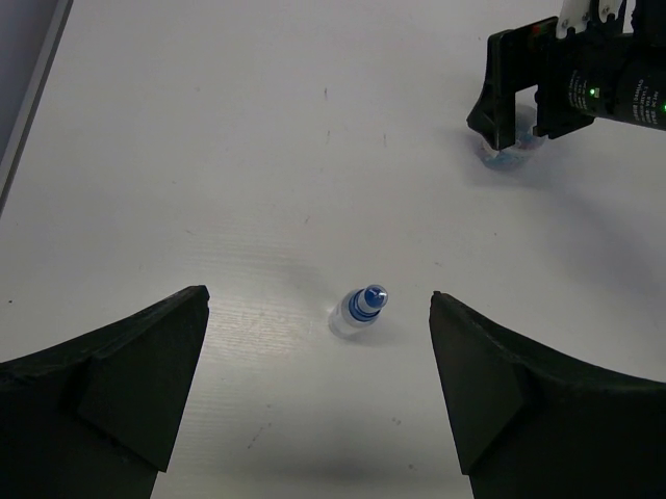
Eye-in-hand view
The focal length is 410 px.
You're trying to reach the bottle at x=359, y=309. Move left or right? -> Right, no doubt.
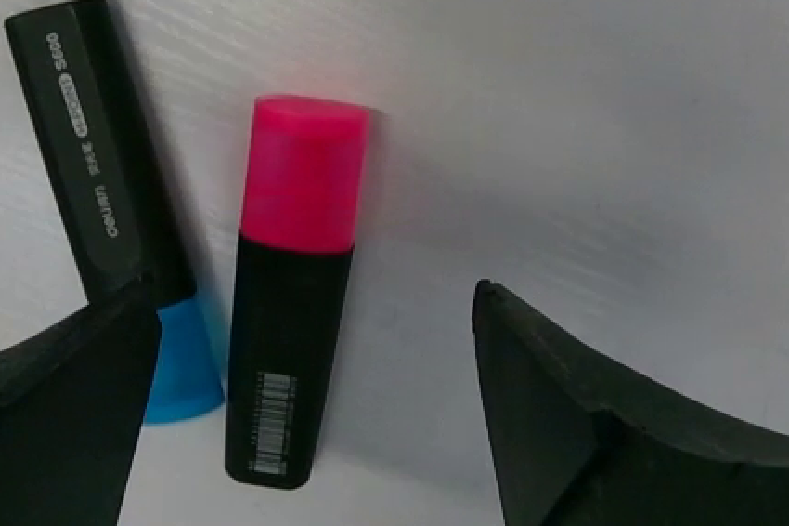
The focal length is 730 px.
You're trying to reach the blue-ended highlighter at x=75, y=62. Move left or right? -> Left, no doubt.
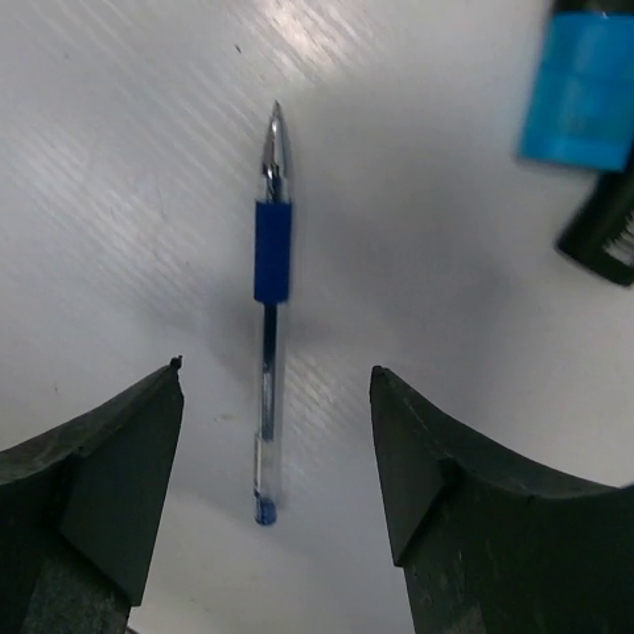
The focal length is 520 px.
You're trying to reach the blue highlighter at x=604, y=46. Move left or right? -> Right, no doubt.
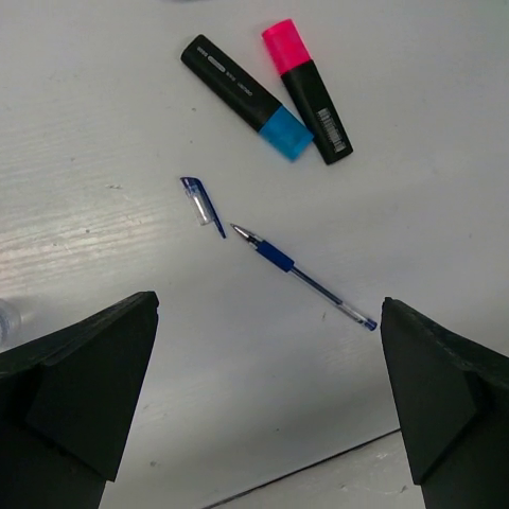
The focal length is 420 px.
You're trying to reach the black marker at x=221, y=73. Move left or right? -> Left, no doubt.
